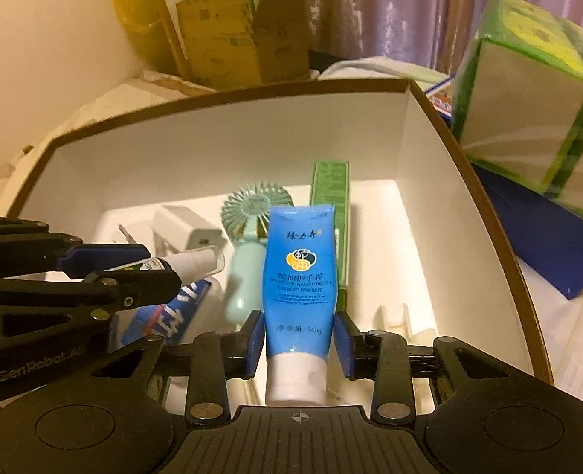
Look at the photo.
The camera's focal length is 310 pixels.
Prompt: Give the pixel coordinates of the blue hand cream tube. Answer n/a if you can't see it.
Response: (299, 271)

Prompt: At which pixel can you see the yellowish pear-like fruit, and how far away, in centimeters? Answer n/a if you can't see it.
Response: n/a

